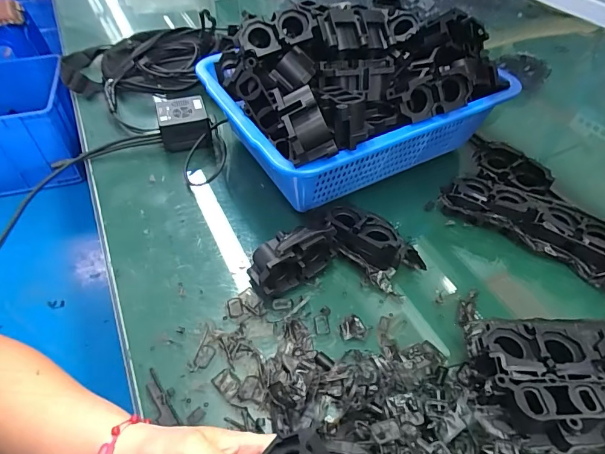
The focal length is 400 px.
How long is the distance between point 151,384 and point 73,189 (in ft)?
5.451

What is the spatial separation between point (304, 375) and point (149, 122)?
53.5cm

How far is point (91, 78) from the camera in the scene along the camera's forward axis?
79.2 cm

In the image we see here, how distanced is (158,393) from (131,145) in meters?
0.422

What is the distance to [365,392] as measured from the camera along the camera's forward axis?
388 millimetres

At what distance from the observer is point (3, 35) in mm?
1860

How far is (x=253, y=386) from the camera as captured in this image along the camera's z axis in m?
0.386

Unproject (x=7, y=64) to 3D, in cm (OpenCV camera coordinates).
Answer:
(-147.3, -81.1, 195.7)

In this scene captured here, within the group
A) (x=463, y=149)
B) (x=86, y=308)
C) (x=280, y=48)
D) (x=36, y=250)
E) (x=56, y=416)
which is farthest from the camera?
(x=36, y=250)

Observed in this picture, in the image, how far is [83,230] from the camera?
5.481 feet

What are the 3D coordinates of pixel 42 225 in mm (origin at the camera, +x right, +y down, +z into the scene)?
(-1126, -6, 1700)

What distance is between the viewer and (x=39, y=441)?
0.286 metres

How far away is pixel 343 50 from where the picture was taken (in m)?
0.504

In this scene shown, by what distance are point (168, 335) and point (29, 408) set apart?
0.465 ft

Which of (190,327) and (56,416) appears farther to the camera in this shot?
(190,327)

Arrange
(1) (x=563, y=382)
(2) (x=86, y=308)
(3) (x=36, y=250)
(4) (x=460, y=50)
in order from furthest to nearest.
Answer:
(3) (x=36, y=250), (2) (x=86, y=308), (4) (x=460, y=50), (1) (x=563, y=382)

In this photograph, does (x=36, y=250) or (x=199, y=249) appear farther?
(x=36, y=250)

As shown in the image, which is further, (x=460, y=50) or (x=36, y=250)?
(x=36, y=250)

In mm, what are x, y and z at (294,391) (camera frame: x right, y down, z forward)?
(-8, 157, 381)

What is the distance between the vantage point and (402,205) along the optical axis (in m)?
0.659

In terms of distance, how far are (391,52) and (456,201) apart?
0.216 meters

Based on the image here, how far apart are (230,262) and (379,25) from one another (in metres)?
1.064

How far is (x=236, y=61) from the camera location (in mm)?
575
